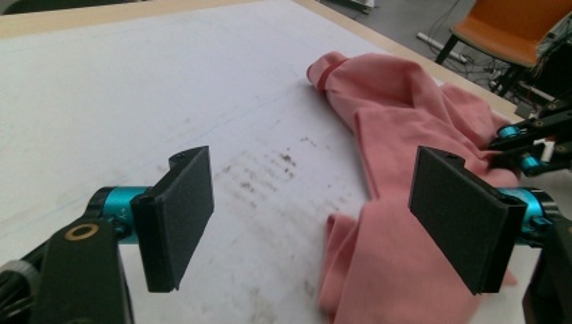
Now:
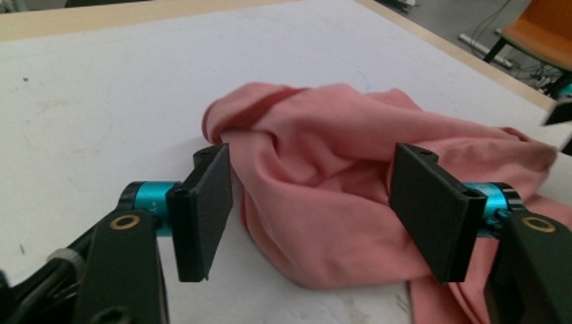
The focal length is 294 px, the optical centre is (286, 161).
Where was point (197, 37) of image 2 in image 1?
[123, 42]
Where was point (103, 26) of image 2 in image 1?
[16, 34]
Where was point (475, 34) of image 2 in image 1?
[431, 32]
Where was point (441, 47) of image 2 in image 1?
[379, 44]
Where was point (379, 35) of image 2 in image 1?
[317, 35]
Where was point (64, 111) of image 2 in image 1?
out of view
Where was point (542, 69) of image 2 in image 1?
[494, 63]
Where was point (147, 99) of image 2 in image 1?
[60, 106]
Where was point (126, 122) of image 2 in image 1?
[32, 130]
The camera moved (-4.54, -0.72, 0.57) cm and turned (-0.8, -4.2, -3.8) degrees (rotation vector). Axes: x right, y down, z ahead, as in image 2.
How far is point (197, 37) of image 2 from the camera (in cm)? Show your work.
Same point in image 1: (123, 42)
Lens distortion: small
Corrected for the turn = (123, 42) rotated by (0.8, 4.2, 3.8) degrees = (157, 32)
Parallax in x = 157 − 197 = -40 px
Pixels from centre = 157 − 286 = -129 px
Depth = (focal length × move right − pixels from centre × move ahead) ÷ parallax = (294 × (-4.54) − (-129) × 0.57) ÷ (-40) = (-1334.76 − (-73.53)) ÷ (-40) = -1261.23 ÷ (-40) = 31.5 cm
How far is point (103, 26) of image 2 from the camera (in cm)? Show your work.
Same point in image 1: (16, 34)
Lens distortion: small
Corrected for the turn = (16, 34) rotated by (0.8, 4.2, 3.8) degrees = (60, 21)
Parallax in x = 60 − 103 = -43 px
Pixels from centre = 60 − 286 = -226 px
Depth = (focal length × move right − pixels from centre × move ahead) ÷ parallax = (294 × (-4.54) − (-226) × 0.57) ÷ (-43) = (-1334.76 − (-128.82)) ÷ (-43) = -1205.94 ÷ (-43) = 28.0 cm
